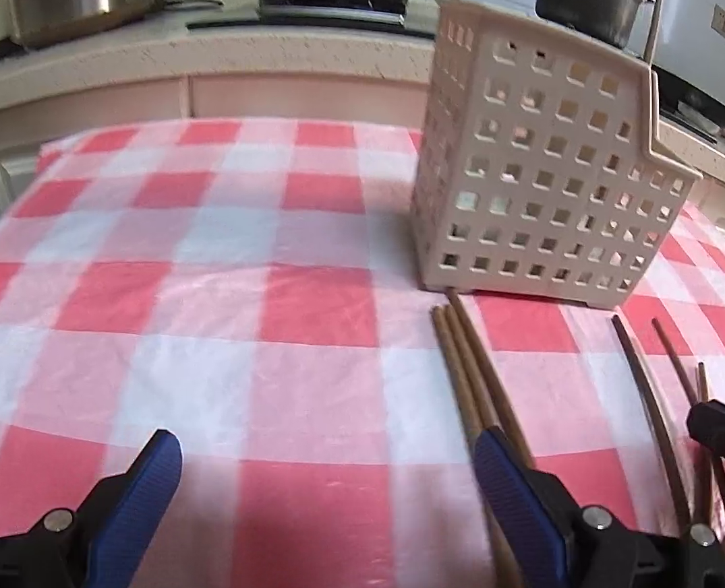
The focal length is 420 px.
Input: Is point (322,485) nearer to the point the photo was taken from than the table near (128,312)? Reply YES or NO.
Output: YES
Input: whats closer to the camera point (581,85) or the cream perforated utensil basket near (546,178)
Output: Point (581,85)
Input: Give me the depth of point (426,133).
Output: About 22.6 centimeters
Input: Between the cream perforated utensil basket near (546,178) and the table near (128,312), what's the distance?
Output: About 21.4 centimeters
